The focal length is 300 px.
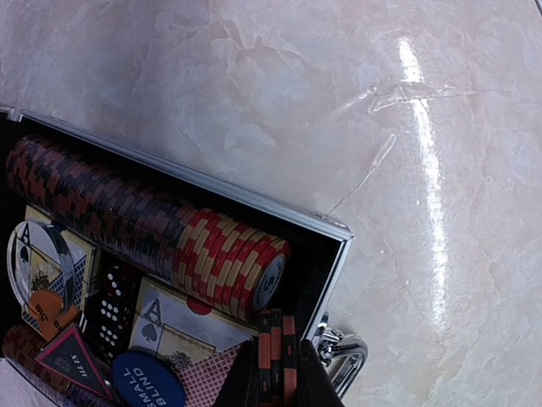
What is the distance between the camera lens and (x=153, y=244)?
11.3cm

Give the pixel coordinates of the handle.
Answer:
[342, 360]

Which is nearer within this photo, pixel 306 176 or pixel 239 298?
pixel 239 298

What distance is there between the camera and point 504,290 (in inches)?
5.37

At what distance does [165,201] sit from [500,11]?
8.93 inches

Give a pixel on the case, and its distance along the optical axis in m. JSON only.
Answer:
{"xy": [254, 201], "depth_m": 0.119}

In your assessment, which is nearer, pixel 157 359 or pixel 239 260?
pixel 239 260

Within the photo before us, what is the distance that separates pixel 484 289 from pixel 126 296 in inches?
7.97

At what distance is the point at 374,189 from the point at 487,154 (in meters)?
0.07

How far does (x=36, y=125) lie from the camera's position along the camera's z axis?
0.13 m

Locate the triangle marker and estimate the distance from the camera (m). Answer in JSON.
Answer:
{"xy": [74, 358], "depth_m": 0.132}

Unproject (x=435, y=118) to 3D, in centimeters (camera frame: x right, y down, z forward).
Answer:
(8.6, -4.5, 13.6)

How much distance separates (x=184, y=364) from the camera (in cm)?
13.6

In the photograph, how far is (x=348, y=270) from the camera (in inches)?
5.84

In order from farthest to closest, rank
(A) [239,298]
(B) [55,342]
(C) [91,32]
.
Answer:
(C) [91,32] > (B) [55,342] > (A) [239,298]

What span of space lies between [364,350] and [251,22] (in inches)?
7.32

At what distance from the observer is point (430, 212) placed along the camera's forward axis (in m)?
0.14

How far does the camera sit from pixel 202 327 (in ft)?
0.44

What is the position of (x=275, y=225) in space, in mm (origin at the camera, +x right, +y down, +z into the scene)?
(1, 9, 126)

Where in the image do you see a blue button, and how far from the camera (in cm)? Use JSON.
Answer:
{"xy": [148, 381], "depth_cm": 13.6}

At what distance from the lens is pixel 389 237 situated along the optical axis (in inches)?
5.68
